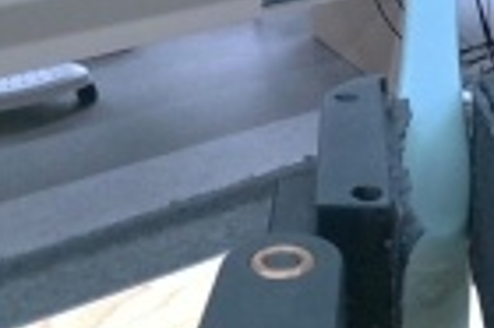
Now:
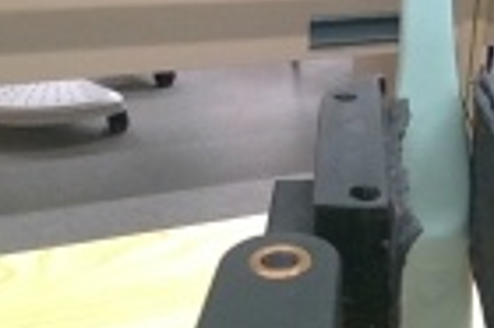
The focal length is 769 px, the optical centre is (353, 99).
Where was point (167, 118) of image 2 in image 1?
[135, 82]
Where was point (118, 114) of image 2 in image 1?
[86, 86]
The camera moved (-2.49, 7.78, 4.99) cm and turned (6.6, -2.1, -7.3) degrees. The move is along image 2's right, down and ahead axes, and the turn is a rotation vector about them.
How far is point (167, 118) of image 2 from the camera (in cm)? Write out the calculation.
In image 1: (135, 82)
Lens distortion: small
With the camera's turn undone = (135, 82) rotated by (-6.6, 2.1, 7.3) degrees = (163, 145)
Parallax in y = 145 - 118 = 27 px
Pixels from centre = 145 - 99 = 46 px
Depth = (focal length * move down - pixels from centre * move ahead) / parallax = (769 * 7.78 - 46 * 4.99) / 27 = (5982.82 - 229.54) / 27 = 5753.28 / 27 = 213.1 cm
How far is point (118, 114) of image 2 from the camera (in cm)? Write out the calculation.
In image 1: (86, 86)
Lens distortion: small
With the camera's turn undone = (86, 86) rotated by (-6.6, 2.1, 7.3) degrees = (115, 142)
Parallax in y = 142 - 114 = 28 px
Pixels from centre = 142 - 99 = 43 px
Depth = (focal length * move down - pixels from centre * move ahead) / parallax = (769 * 7.78 - 43 * 4.99) / 28 = (5982.82 - 214.57) / 28 = 5768.25 / 28 = 206.0 cm
